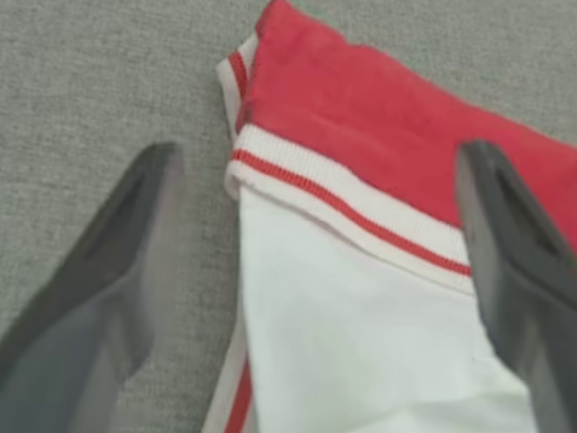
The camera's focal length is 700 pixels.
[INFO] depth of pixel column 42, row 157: 179 millimeters
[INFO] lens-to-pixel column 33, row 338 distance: 72 millimeters
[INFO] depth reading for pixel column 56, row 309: 75 millimeters
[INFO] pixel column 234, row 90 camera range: 198 millimeters
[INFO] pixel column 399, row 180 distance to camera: 190 millimeters
